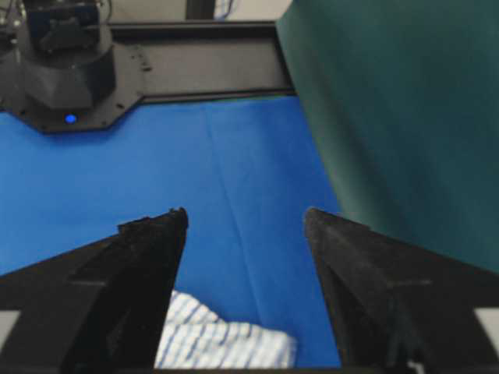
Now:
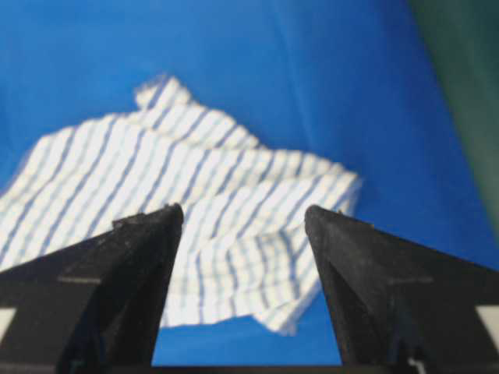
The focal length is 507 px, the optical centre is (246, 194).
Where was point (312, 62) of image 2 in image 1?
[244, 241]
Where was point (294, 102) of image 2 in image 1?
[231, 272]
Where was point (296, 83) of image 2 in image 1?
[233, 258]
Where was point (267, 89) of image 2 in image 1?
[211, 264]
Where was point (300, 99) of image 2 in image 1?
[236, 270]
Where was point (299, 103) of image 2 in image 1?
[235, 273]
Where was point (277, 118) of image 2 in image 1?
[218, 286]
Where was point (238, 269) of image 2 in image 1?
out of view
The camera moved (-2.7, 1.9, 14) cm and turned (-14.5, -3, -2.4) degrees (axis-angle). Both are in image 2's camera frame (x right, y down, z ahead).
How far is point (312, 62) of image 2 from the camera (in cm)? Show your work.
Same point in image 1: (244, 241)
Lens distortion: small
With the camera's turn undone = (244, 241) rotated by (14.5, 3, 2.4) degrees = (272, 112)
Parallax in y = 112 − 62 = 50 px
Pixels from centre = 112 − 194 = -82 px
Depth = (focal length × move down − pixels from centre × move ahead) ÷ parallax = (507 × 1.9 − (-82) × 14) ÷ 50 = (963.3 − (-1148)) ÷ 50 = 2111.3 ÷ 50 = 42.2 cm
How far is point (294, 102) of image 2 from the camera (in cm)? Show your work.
Same point in image 1: (231, 272)
Lens distortion: small
With the camera's turn undone = (231, 272) rotated by (14.5, 3, 2.4) degrees = (257, 143)
Parallax in y = 143 − 102 = 41 px
Pixels from centre = 143 − 194 = -51 px
Depth = (focal length × move down − pixels from centre × move ahead) ÷ parallax = (507 × 1.9 − (-51) × 14) ÷ 41 = (963.3 − (-714)) ÷ 41 = 1677.3 ÷ 41 = 40.9 cm
